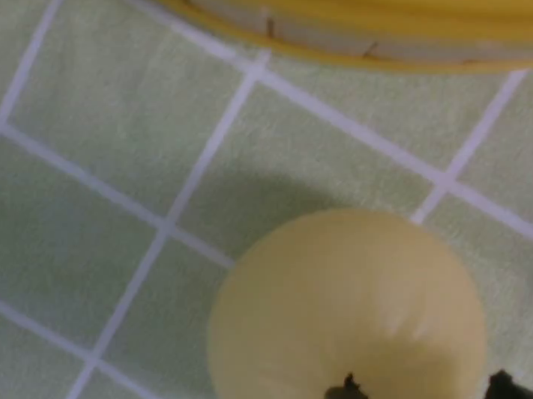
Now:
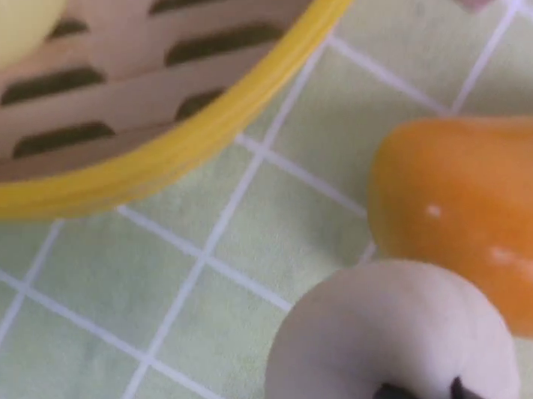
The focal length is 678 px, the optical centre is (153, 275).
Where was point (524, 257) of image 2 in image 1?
out of view
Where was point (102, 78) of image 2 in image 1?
out of view
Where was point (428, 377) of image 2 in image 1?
moved
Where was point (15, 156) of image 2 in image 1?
out of view
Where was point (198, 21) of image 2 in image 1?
out of view
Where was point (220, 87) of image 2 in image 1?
out of view
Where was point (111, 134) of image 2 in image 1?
out of view
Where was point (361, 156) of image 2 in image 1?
out of view
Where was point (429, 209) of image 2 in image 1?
out of view
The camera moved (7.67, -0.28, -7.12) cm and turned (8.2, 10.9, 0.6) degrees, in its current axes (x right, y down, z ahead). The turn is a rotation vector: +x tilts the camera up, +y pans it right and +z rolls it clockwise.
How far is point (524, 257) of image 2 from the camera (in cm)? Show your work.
Same point in image 1: out of view, so can't triangulate
Estimated depth ~ 18.4 cm
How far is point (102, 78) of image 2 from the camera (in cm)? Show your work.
Same point in image 1: out of view, so can't triangulate
Estimated depth ~ 19.6 cm
